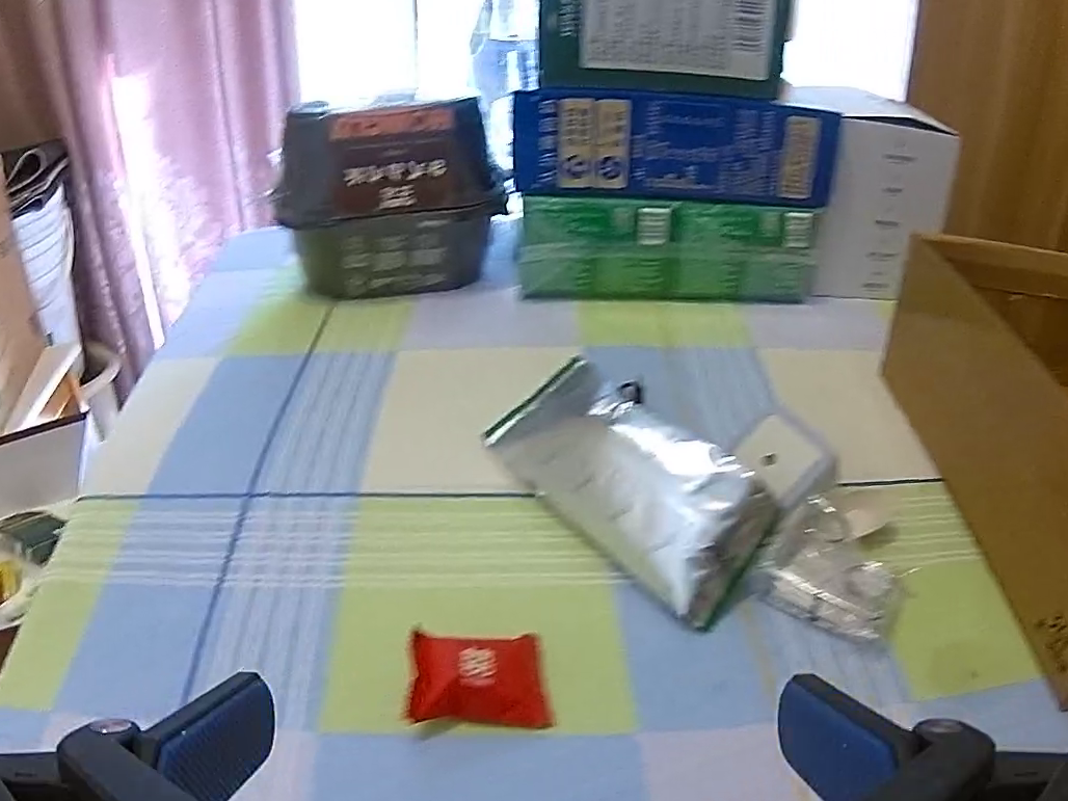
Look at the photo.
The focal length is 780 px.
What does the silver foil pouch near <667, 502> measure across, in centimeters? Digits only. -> 8
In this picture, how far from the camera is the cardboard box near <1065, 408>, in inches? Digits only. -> 13
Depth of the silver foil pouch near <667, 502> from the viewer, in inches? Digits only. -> 15
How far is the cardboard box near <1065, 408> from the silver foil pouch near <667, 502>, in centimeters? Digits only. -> 22
